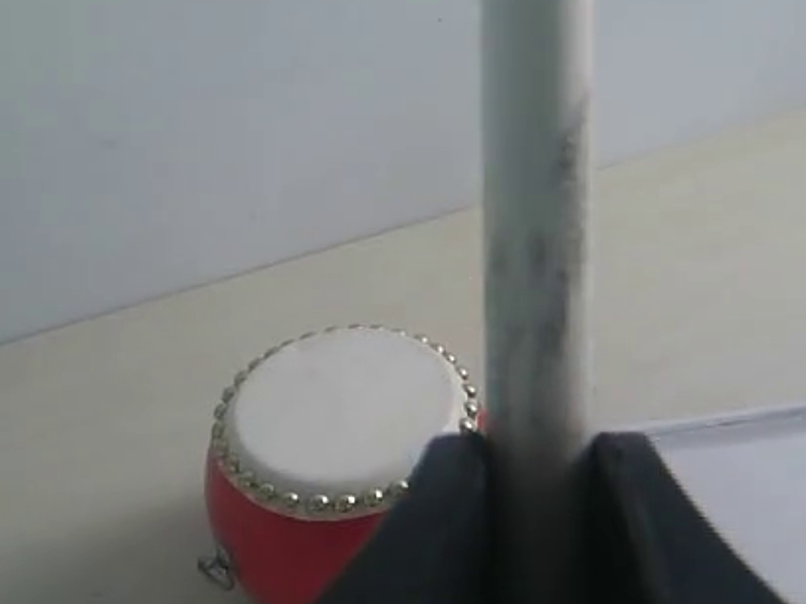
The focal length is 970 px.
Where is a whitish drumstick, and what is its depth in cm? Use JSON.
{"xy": [535, 111], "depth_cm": 10.2}
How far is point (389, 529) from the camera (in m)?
0.092
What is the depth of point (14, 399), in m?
0.602
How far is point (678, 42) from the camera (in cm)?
81.4
